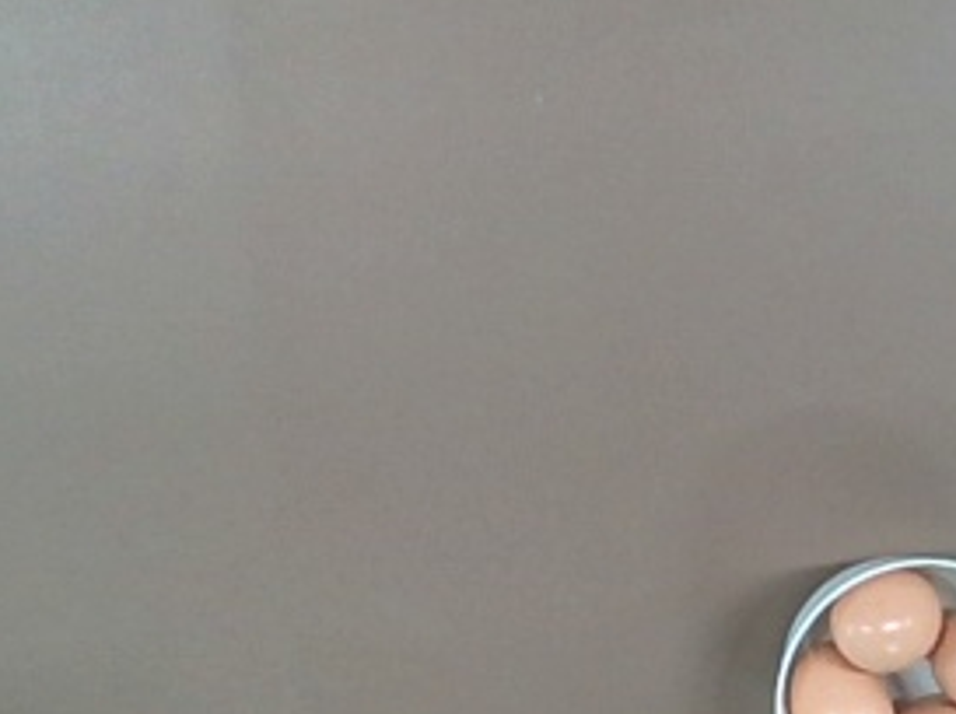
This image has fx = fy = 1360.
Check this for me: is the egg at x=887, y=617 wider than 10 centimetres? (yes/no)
No.
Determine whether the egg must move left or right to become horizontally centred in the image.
left
